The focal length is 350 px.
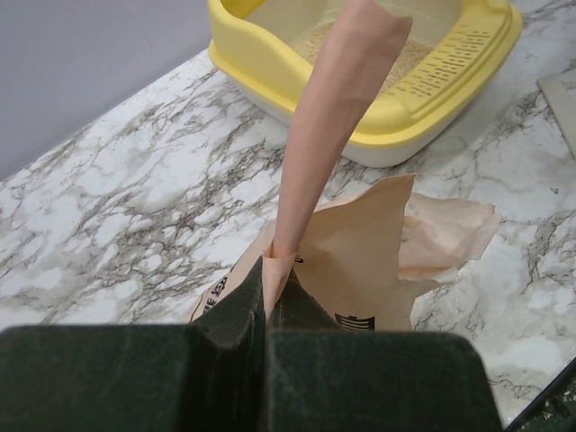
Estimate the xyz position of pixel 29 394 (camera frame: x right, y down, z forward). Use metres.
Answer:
(-0.023, 0.015, 0.030)

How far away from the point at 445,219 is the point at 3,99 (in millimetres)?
660

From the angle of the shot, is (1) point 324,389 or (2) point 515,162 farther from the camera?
(2) point 515,162

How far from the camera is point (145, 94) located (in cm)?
63.6

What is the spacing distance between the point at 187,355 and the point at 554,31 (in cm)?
65.2

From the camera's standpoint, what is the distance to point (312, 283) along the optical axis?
152 millimetres

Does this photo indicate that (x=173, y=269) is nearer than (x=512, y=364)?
No

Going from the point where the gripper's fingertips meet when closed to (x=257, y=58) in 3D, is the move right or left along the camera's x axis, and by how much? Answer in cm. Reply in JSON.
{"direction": "left", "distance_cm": 3.2}

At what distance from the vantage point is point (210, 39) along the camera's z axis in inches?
26.58

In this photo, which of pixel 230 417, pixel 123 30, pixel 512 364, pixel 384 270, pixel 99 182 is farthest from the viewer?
pixel 123 30

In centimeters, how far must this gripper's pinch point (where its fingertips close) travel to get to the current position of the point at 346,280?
3.2

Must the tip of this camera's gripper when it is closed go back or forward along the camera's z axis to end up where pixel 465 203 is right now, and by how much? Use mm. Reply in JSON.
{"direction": "forward", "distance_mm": 84}

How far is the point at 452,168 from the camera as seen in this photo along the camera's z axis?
0.415m

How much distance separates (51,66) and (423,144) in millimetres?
576

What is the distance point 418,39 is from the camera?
0.529 metres

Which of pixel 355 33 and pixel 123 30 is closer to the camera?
pixel 355 33

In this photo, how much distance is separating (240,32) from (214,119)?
6.71 inches

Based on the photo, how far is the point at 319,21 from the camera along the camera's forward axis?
1.989 feet

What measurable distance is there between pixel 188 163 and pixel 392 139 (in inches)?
11.93

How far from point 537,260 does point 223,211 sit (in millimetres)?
354

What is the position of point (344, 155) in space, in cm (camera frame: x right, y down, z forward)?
(6.6, -8.0, 43.5)

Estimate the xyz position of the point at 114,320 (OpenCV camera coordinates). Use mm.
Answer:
(-208, 119, 414)

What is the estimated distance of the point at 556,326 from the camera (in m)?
0.311

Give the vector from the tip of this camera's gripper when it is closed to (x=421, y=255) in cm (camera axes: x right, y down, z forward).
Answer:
(9.4, 0.4, 8.5)

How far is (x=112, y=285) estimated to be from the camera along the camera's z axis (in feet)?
1.443

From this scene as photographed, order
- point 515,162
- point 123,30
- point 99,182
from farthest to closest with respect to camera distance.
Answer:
point 123,30 → point 99,182 → point 515,162

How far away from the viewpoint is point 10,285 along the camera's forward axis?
18.79 inches
